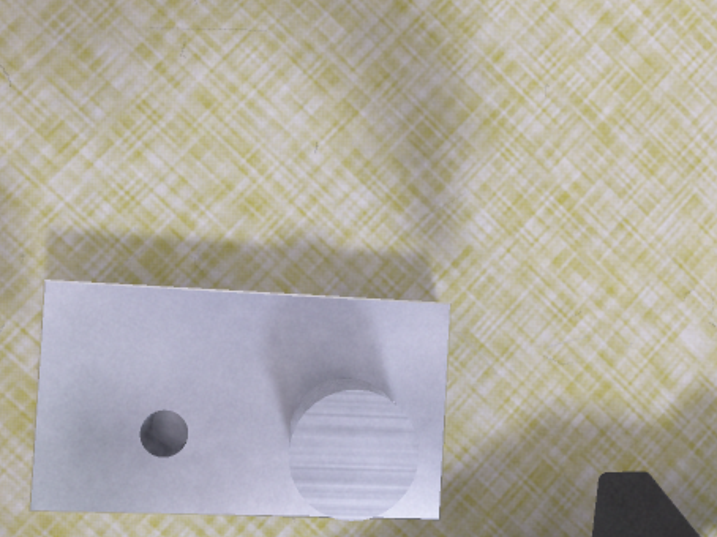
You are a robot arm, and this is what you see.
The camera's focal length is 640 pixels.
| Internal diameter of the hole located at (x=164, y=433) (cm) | 1 |
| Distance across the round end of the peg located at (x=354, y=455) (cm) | 3 |
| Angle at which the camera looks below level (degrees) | 83 |
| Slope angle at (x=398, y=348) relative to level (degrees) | 0 |
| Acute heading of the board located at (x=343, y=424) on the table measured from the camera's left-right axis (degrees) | 3 |
